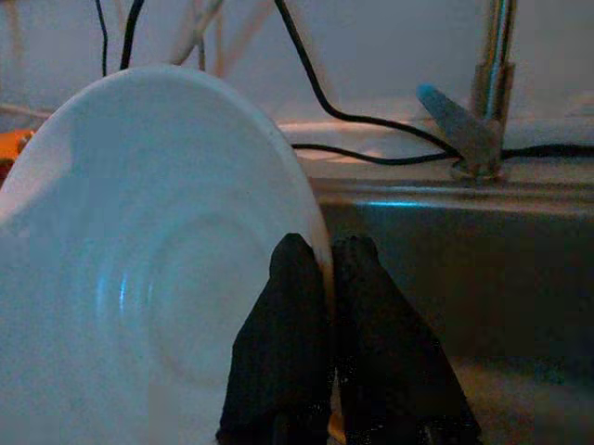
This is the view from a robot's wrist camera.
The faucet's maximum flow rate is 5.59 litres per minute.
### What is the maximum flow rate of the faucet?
5.59 litres per minute

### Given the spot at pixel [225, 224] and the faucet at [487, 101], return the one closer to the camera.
the spot at pixel [225, 224]

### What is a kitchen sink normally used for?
Washing dishes

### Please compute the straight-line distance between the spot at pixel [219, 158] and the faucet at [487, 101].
23.6 cm

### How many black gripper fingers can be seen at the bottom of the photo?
Two

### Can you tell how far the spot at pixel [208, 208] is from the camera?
14.7 cm

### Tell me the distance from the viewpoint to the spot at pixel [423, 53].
32.2 cm

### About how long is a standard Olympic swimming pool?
A standard Olympic swimming pool is 50 metres long.

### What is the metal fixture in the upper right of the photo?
A faucet

